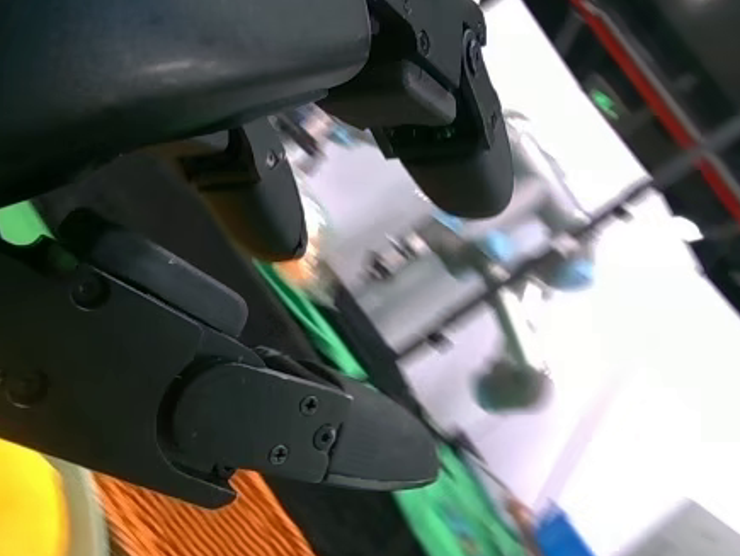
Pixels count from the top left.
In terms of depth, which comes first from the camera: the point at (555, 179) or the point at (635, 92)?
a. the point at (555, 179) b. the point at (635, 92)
a. the point at (555, 179)
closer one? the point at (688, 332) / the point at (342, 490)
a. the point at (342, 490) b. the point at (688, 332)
a. the point at (342, 490)
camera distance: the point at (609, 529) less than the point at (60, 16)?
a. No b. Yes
a. No
